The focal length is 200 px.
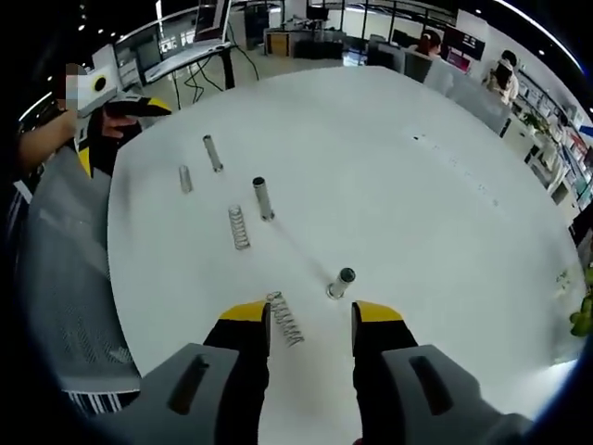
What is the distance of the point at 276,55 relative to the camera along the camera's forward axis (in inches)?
158.11

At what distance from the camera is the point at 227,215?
223 mm

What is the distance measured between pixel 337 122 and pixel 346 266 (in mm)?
278

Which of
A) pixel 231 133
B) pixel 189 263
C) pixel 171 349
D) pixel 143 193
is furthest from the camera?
pixel 231 133

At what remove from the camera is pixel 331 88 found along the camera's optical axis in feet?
1.499

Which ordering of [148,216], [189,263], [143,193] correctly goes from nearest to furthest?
[189,263]
[148,216]
[143,193]

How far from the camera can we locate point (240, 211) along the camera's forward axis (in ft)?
0.730

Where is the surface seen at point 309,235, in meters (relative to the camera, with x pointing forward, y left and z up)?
(0.209, -0.007, -0.017)

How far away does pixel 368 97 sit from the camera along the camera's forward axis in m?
0.432

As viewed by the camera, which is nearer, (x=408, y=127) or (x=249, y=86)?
(x=408, y=127)

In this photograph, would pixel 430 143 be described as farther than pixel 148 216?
Yes

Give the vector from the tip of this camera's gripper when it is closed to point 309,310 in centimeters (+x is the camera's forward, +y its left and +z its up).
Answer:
(4.1, -0.2, -2.1)

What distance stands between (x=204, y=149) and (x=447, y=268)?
40.5 centimetres

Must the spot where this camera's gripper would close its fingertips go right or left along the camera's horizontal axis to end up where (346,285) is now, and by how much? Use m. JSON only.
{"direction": "right", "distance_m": 0.028}

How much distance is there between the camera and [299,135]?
0.312 metres

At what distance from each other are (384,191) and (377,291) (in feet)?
0.438

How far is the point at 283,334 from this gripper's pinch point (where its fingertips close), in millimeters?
54

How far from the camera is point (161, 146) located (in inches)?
12.54

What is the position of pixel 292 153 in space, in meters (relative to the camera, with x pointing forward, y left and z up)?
(0.285, 0.017, 0.100)

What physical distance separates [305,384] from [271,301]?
8.6 cm

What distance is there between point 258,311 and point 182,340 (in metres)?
0.132

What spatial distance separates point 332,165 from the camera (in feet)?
0.886

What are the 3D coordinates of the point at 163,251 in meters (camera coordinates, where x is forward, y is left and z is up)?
(0.193, 0.170, -0.039)

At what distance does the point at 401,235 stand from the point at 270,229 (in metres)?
0.151

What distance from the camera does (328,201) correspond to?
23.4 centimetres

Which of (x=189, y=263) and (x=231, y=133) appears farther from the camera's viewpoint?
(x=231, y=133)

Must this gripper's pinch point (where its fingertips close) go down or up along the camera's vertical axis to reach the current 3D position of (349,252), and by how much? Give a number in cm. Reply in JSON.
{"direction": "up", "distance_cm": 2.8}
